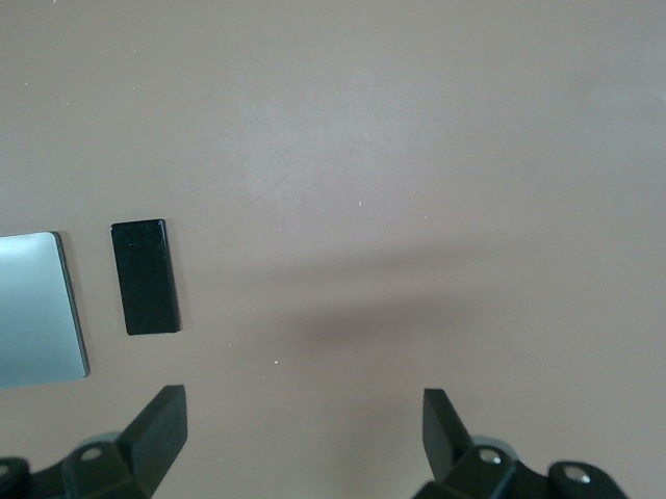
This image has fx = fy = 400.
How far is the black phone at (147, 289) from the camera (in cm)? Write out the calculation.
Real size ≈ 15.6 cm
Edges: (137, 222), (154, 333)
Size in pixels = √((154 − 137)² + (333 − 222)²) = 112 px
Distance from the camera = focal length × real size ÷ size in pixels = 400 × 15.6 ÷ 112 = 55.7 cm
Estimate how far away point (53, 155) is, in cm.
53.2
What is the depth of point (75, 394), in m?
0.577
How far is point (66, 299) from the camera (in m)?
0.550
